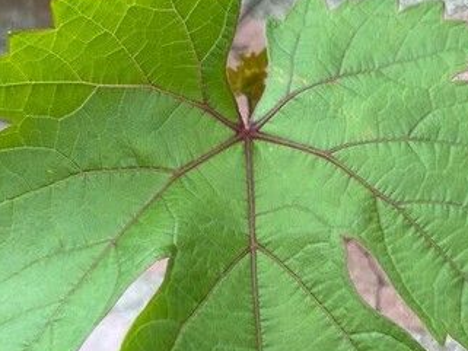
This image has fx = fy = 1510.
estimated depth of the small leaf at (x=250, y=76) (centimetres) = 53
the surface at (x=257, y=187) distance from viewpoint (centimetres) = 49
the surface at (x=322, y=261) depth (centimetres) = 48
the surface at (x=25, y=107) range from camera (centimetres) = 47
